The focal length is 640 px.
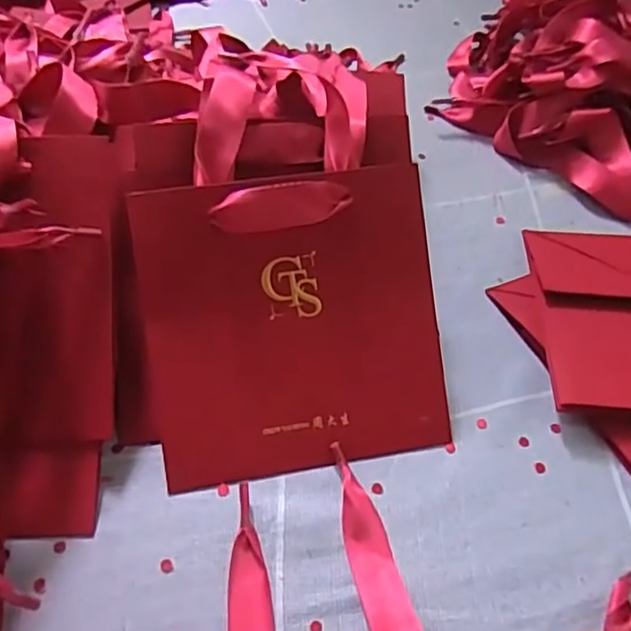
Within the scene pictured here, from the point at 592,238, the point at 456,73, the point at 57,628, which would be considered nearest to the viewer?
the point at 57,628

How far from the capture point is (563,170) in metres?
0.449

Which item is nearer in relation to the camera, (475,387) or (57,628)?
(57,628)

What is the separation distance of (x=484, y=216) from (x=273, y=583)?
0.876 feet

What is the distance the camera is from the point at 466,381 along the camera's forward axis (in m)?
0.341

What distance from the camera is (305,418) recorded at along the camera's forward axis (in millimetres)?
304

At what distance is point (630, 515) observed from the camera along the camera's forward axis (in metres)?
0.299

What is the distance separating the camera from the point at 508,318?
0.365 m

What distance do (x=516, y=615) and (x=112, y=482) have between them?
0.188 metres

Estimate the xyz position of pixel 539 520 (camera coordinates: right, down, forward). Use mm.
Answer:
(104, 95, 295)

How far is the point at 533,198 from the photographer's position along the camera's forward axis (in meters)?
0.435

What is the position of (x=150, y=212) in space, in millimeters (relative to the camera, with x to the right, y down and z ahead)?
(-75, -46, 288)

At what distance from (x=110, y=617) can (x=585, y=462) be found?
0.230m

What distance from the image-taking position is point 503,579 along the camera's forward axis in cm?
27.7

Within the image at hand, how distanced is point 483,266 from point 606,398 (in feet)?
0.374

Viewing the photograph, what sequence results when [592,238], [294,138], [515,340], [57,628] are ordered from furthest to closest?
1. [592,238]
2. [515,340]
3. [294,138]
4. [57,628]

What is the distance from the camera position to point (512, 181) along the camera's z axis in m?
0.445

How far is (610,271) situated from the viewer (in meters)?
0.377

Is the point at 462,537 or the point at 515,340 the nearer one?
the point at 462,537

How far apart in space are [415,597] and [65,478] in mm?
162

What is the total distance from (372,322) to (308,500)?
0.089 m

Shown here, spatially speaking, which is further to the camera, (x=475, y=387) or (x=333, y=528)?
(x=475, y=387)

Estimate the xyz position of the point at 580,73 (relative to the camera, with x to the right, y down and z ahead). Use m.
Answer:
(0.182, -0.166, 0.437)
